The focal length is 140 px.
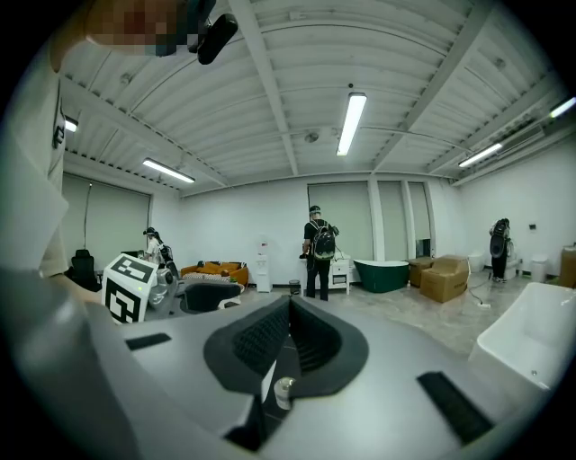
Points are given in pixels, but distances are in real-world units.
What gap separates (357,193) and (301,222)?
1.745m

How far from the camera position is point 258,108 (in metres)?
1.497

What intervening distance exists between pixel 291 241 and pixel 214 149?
8.928 ft

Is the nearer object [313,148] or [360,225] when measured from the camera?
[313,148]

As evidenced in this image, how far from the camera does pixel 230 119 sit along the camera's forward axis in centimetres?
161.6

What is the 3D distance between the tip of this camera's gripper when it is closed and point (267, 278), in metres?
3.319

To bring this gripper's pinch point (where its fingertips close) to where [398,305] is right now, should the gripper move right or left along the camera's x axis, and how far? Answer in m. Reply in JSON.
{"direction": "right", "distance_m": 1.962}

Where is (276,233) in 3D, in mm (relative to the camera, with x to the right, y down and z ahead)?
(-310, 100, 3548)

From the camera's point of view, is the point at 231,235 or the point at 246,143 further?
the point at 231,235

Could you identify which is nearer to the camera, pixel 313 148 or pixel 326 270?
pixel 326 270

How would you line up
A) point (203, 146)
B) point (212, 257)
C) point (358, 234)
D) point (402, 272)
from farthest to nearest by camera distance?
point (212, 257), point (358, 234), point (402, 272), point (203, 146)

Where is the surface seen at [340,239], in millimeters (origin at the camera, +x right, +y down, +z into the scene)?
(1372, 267, 3444)

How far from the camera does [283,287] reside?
11.261 ft

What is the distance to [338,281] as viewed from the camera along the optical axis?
275.0 centimetres

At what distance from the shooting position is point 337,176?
11.144ft

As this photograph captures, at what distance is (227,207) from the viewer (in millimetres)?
3818

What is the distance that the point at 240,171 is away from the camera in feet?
10.867

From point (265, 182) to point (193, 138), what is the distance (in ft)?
6.963

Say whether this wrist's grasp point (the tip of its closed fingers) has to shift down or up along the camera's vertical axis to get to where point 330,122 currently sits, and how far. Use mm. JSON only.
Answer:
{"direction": "up", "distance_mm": 1785}

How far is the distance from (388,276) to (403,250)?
54.19 inches

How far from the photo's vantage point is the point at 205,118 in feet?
4.887

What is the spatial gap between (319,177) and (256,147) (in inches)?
70.46

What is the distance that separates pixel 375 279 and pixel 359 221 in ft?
5.128

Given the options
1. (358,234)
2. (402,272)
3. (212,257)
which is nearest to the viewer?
(402,272)

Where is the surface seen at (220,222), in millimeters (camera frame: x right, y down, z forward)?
(-2058, -210, 3830)

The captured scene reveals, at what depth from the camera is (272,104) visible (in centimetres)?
127.8

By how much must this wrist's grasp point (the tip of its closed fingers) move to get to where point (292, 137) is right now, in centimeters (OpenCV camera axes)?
(7.1, -172.4, 209.8)
